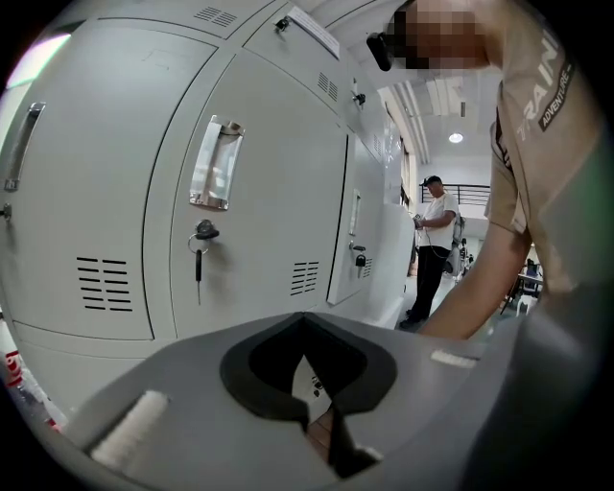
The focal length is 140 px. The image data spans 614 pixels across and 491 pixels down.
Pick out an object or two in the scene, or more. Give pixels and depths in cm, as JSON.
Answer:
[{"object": "door handle", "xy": [216, 163], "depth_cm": 13.5}, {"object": "person", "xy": [433, 244], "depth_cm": 127.2}]

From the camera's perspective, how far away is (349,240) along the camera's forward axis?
0.331 metres

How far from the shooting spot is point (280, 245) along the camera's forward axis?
0.706ft

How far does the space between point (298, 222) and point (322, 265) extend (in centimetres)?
11.1

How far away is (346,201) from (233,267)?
26.9cm

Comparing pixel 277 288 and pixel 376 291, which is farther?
pixel 376 291

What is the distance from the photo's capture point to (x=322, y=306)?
12.61 inches

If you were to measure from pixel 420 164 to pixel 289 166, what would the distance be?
23.787 feet

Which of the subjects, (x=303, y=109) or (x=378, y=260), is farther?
(x=378, y=260)

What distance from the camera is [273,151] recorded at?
184 millimetres

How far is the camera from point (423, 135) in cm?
339.4

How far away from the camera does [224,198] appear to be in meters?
0.150

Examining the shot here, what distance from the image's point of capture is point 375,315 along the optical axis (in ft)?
1.772

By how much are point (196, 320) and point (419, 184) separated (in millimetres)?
6671

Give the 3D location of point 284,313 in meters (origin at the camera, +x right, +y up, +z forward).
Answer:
(-0.037, -0.121, 0.238)

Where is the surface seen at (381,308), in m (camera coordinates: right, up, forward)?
(0.313, -0.265, 0.532)

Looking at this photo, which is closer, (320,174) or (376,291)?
(320,174)

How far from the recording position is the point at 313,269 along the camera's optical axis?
278 millimetres
